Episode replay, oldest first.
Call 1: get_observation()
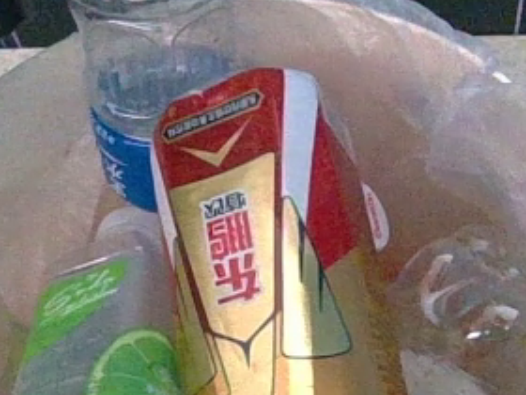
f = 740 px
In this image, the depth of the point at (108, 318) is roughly 24.5 centimetres.
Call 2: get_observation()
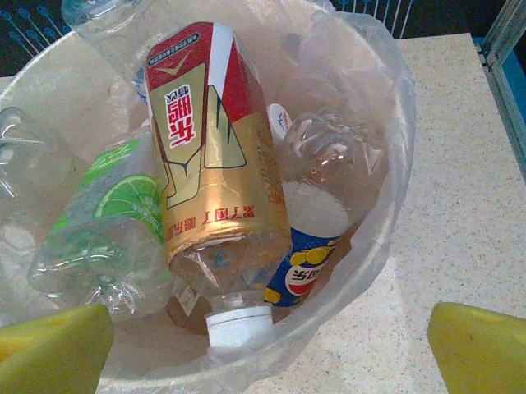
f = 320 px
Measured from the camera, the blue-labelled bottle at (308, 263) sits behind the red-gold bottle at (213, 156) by 7.6 centimetres.
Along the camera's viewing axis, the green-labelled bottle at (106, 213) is 16.3 centimetres out.
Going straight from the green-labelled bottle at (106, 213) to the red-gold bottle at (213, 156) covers 6.5 centimetres.
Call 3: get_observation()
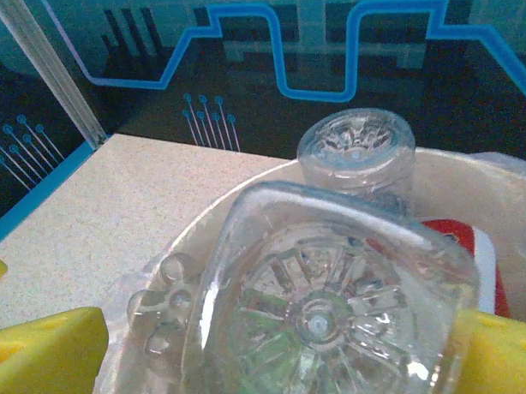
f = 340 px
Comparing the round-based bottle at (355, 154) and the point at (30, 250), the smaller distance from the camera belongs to the round-based bottle at (355, 154).
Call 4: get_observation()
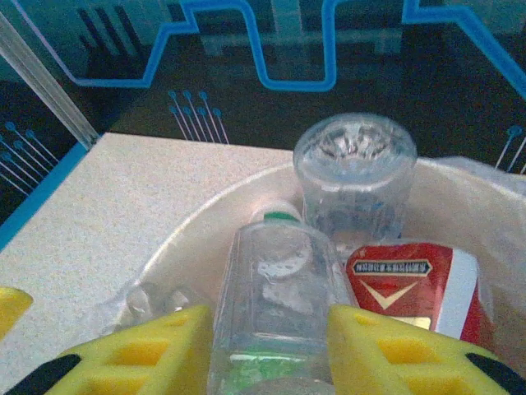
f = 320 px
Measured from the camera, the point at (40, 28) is 63.3 centimetres away.
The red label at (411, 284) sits 13.8 centimetres from the camera.
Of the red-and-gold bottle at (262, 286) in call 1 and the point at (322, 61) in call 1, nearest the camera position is the red-and-gold bottle at (262, 286) in call 1.
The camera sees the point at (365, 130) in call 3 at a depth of 18.8 centimetres.
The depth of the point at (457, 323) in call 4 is 12.5 centimetres.
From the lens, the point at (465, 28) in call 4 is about 38.5 centimetres away.
